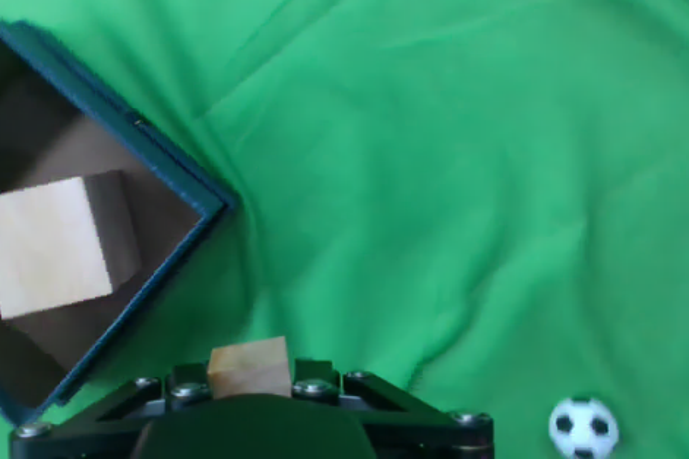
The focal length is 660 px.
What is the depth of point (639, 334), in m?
0.38
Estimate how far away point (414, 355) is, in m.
0.39
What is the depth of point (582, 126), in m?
0.37
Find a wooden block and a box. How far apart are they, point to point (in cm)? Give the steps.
Wooden block: pixel (56, 233), depth ≈ 32.9 cm
Box: pixel (16, 122), depth ≈ 38.6 cm
Difference in the image plane ≈ 7.3 cm
Depth difference = 38.6 - 32.9 = 5.7 cm
Straight-line distance = sqrt(difference in the image plane^2 + depth difference^2) = sqrt(7.3^2 + 5.7^2) = 9.3 cm
